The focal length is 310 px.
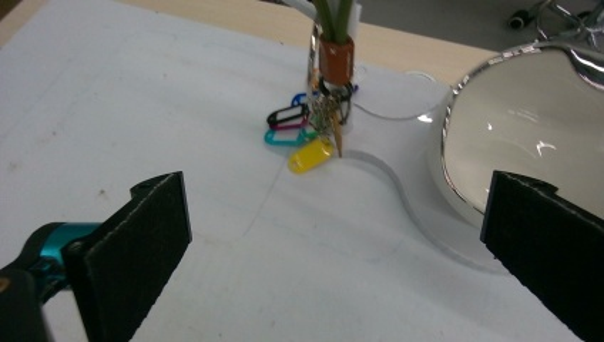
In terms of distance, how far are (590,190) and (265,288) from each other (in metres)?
0.26

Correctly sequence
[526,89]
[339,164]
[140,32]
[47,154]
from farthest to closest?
[140,32]
[47,154]
[339,164]
[526,89]

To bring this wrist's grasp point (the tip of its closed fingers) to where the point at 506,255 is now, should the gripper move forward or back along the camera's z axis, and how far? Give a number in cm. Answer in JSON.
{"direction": "back", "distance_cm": 2.7}

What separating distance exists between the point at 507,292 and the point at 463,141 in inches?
4.89

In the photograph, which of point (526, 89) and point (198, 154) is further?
point (198, 154)

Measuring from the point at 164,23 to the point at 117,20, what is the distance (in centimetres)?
7.7

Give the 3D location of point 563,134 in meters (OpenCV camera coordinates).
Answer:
(0.205, -0.028, 0.241)

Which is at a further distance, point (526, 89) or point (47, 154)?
point (47, 154)

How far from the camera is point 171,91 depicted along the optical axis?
367 millimetres

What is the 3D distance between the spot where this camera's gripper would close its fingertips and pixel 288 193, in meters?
0.19

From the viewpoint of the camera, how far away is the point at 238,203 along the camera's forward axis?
11.77 inches

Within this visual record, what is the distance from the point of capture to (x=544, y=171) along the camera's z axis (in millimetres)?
248

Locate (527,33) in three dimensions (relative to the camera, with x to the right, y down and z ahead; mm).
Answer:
(812, -492, 1102)

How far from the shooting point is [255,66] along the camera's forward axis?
36.6 cm

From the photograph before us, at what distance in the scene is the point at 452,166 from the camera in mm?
261

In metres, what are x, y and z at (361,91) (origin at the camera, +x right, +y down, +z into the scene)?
(0.063, -0.084, 0.330)

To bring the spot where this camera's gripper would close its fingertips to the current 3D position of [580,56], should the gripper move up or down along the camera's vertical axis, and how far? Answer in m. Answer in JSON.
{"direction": "up", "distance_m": 0.077}

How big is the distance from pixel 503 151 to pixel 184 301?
303 millimetres

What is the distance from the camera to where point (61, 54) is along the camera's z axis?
16.54 inches

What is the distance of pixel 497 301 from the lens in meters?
0.24

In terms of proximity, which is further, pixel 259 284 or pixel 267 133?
pixel 267 133

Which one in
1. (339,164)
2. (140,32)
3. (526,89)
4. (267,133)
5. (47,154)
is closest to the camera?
(526,89)

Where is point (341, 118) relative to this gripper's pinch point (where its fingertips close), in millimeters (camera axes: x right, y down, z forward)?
(22, -47, 130)

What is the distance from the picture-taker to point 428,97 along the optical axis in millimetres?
317

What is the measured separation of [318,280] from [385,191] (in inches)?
3.91

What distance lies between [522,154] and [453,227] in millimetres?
84

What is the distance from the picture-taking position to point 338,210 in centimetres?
28.4
